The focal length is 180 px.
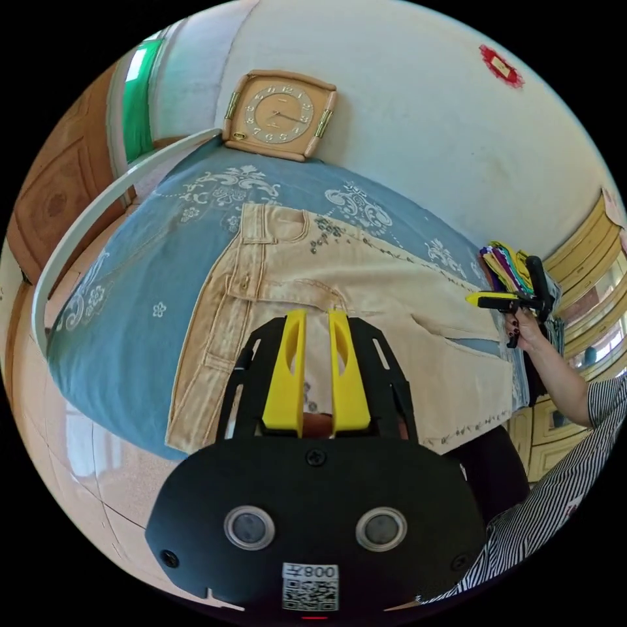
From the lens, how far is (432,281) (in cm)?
44.7

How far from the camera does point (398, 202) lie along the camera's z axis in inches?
25.69

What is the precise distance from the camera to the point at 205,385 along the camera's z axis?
19.7cm

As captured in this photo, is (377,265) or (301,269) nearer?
(301,269)

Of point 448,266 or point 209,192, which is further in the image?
point 448,266

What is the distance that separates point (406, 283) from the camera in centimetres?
39.7

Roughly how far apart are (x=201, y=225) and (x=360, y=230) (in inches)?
13.82

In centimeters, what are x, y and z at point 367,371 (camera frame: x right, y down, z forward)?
(2.4, 2.4, 8.0)

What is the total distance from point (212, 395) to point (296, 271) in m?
0.223

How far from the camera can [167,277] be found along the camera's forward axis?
0.787 feet

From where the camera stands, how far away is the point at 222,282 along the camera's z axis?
9.85 inches

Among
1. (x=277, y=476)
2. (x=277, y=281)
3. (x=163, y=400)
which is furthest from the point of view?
(x=277, y=281)

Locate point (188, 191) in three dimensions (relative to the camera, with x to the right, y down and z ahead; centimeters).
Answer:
(-32.2, -32.1, 33.1)

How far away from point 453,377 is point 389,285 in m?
0.261

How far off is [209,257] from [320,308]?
0.705 feet

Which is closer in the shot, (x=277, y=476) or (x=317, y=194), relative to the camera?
(x=277, y=476)

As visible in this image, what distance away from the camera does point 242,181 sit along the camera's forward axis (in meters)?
0.409

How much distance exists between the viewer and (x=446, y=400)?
0.994 feet

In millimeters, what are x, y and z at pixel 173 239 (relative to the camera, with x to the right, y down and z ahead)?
(-273, -152, 270)

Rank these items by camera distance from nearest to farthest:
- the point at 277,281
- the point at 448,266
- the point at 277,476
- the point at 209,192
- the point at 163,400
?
the point at 277,476 < the point at 163,400 < the point at 277,281 < the point at 209,192 < the point at 448,266

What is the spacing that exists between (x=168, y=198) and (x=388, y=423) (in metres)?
0.563

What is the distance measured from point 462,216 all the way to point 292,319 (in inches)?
47.97

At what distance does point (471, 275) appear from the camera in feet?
2.113
